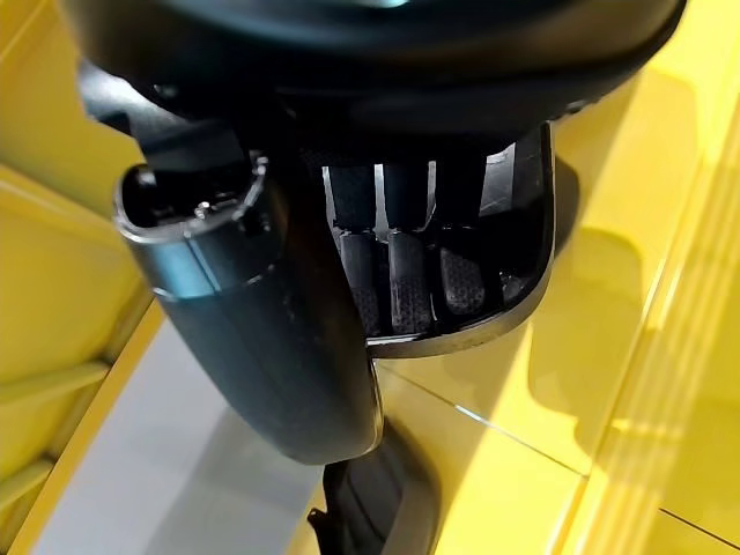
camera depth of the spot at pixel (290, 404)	0.07 m.
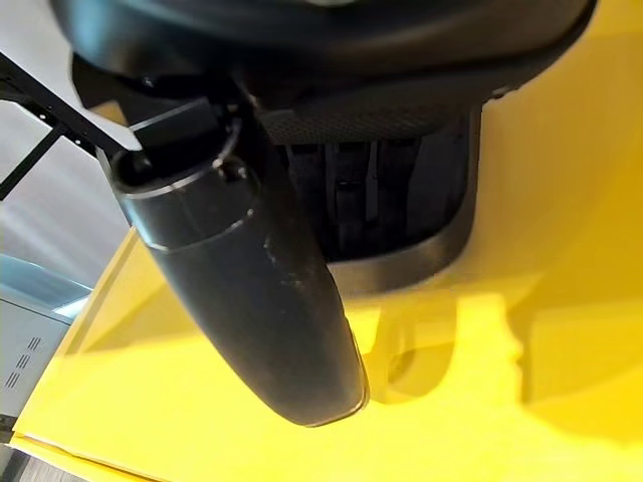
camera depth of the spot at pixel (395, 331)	0.14 m.
